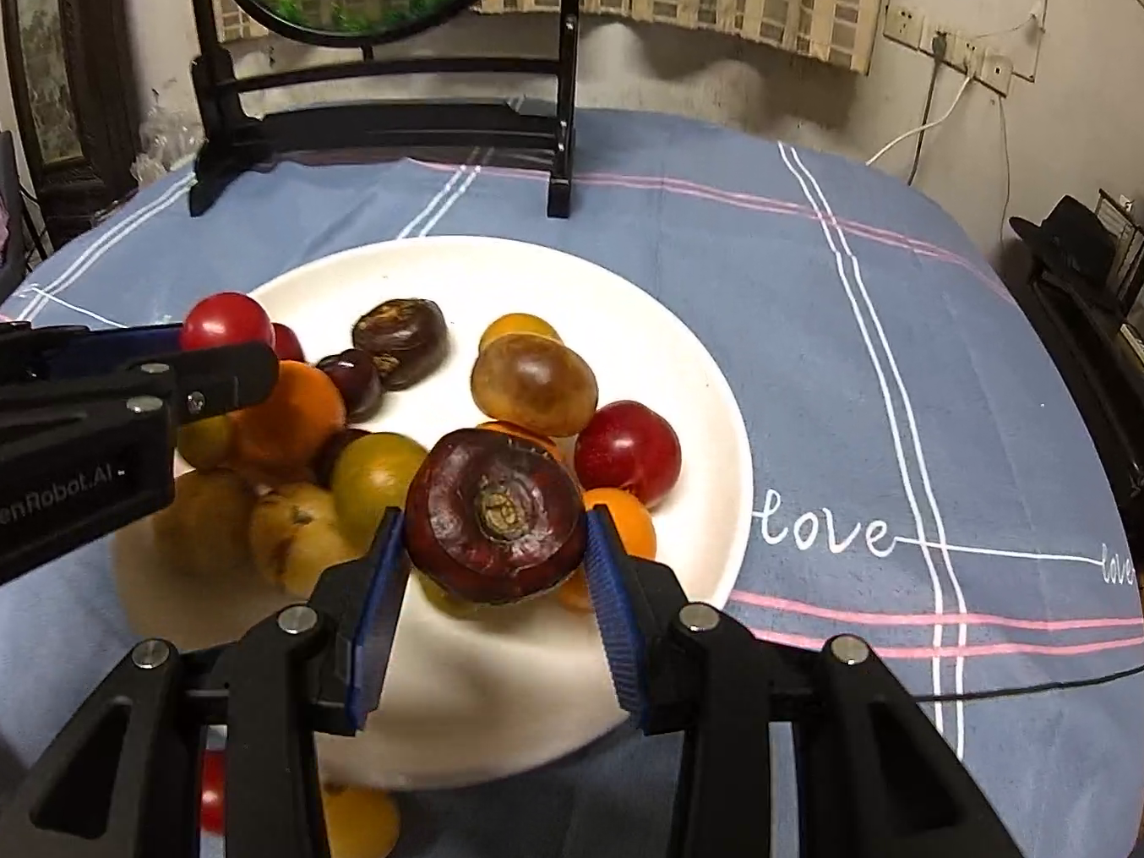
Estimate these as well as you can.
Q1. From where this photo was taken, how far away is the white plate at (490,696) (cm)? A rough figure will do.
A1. About 14 centimetres.

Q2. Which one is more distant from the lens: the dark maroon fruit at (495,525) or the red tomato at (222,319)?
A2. It would be the red tomato.

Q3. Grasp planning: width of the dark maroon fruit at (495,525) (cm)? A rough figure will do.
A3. 4 centimetres, roughly.

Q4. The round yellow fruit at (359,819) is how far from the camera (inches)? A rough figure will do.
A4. Somewhere near 4 inches.

